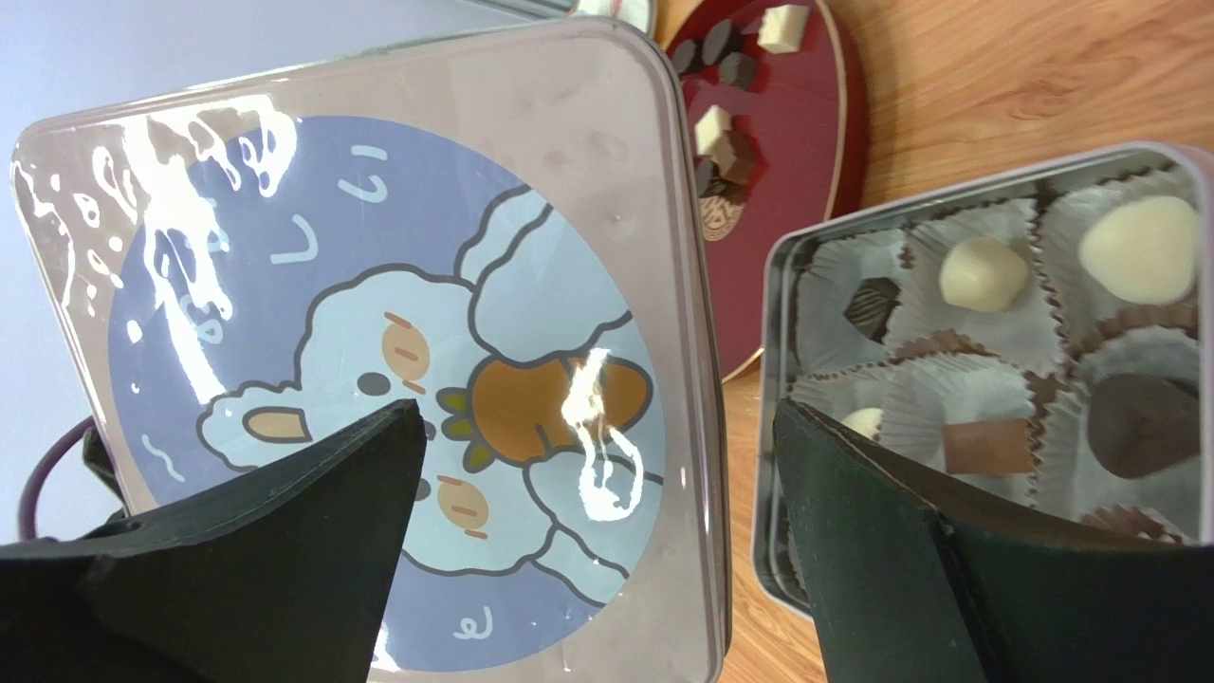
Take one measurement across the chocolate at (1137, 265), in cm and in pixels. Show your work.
True size ~ 3.3 cm
Opposite edges: (1135, 302), (1142, 198)
Size in pixels = sqrt((1142 - 1135)**2 + (302 - 198)**2) = 104 px
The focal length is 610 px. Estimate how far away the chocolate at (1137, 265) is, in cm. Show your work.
Depth = focal length * true size / size in pixels = 610 * 3.3 / 104 = 19.4 cm
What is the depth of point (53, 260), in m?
0.166
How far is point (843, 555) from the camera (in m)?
0.103
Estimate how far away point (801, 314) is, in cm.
32.2
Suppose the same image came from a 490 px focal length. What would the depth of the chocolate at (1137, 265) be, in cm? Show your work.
Depth = focal length * true size / size in pixels = 490 * 3.3 / 104 = 15.5 cm
